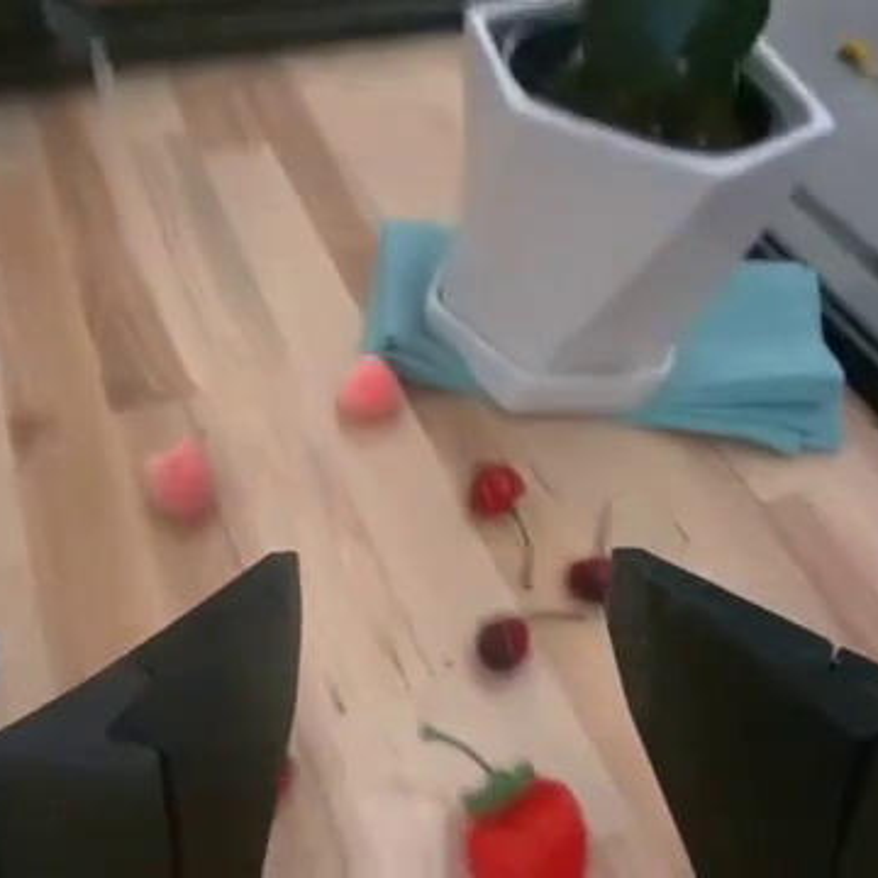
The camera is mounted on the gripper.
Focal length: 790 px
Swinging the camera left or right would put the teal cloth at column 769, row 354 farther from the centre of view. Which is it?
Left
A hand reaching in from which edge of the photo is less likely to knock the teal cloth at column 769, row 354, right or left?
Left
